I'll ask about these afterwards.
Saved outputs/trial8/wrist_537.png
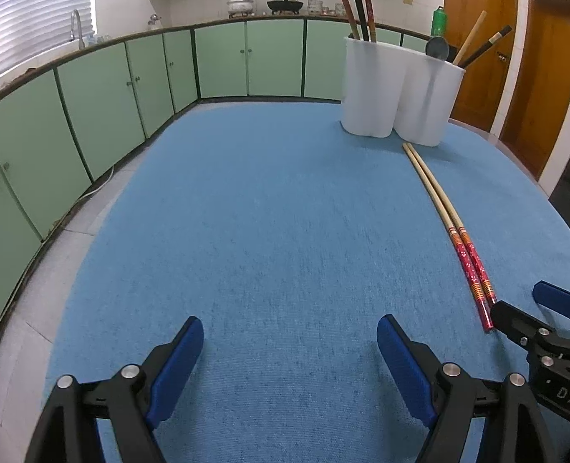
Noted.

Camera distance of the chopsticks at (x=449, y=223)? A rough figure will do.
0.18 metres

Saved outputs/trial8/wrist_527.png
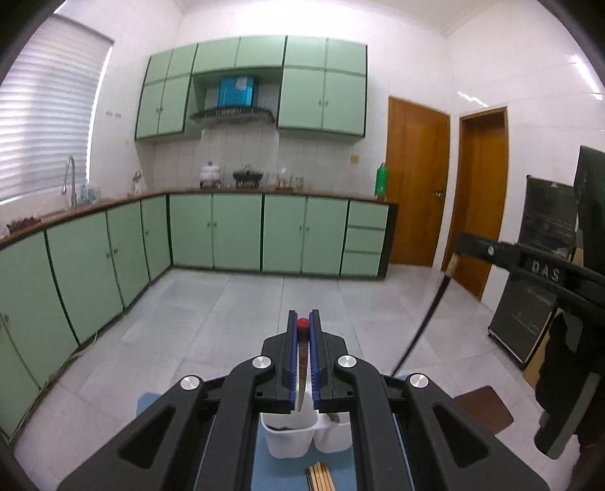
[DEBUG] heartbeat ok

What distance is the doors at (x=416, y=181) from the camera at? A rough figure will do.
2.34 metres

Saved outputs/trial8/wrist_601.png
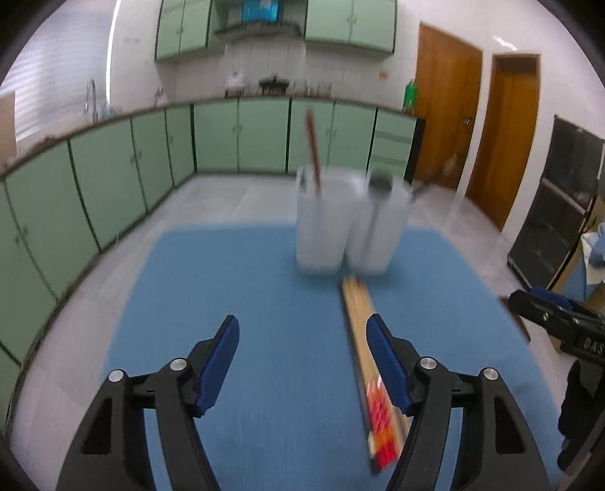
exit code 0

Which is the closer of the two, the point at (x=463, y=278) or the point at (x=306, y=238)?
the point at (x=306, y=238)

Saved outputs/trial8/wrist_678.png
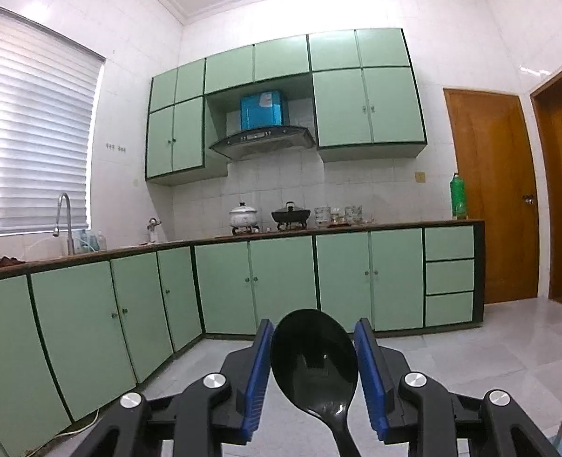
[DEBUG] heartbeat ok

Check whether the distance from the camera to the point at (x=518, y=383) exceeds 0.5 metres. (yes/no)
yes

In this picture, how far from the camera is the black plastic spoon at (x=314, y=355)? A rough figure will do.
0.11 metres

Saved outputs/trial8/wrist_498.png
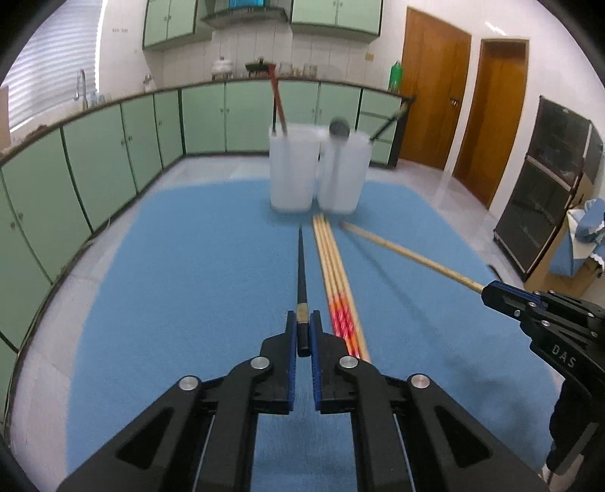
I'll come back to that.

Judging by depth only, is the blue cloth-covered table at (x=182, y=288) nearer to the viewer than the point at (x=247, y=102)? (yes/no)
yes

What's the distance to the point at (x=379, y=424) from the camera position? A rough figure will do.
0.05 metres

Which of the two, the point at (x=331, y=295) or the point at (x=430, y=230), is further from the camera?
the point at (x=430, y=230)

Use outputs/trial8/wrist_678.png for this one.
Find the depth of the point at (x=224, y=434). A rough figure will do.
0.07 metres

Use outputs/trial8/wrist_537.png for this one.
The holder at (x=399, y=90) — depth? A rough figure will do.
0.25 metres

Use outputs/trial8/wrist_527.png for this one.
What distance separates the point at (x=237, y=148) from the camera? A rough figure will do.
2.20 metres

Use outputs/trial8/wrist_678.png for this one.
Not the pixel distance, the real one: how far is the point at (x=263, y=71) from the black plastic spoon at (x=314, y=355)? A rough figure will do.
2.32 metres

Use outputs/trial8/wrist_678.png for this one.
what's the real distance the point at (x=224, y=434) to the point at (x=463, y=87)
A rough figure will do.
2.89 metres

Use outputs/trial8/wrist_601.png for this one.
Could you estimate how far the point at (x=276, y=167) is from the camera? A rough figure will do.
2.01 metres

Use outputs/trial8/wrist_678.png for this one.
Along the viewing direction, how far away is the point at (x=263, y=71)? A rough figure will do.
2.03 metres

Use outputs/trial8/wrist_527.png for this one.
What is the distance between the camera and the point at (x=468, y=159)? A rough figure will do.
2.06 metres

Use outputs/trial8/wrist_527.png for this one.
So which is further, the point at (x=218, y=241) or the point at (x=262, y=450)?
the point at (x=218, y=241)

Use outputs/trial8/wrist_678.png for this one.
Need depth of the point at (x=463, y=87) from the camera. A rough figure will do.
1.99 metres

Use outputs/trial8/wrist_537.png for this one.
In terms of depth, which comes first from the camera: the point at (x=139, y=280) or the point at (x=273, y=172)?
the point at (x=139, y=280)

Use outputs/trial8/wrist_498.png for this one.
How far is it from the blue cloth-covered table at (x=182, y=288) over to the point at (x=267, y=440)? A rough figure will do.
0.18 metres

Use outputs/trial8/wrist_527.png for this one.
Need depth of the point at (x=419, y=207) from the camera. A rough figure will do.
2.44 metres

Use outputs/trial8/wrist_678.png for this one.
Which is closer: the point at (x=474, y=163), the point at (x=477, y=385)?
the point at (x=477, y=385)

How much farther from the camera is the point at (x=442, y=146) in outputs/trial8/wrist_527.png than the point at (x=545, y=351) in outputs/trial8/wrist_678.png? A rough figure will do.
1.20 metres

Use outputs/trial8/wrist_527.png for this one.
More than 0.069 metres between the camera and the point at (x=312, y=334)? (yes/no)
yes

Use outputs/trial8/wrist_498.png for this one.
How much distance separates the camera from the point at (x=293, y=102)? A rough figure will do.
1.67 metres

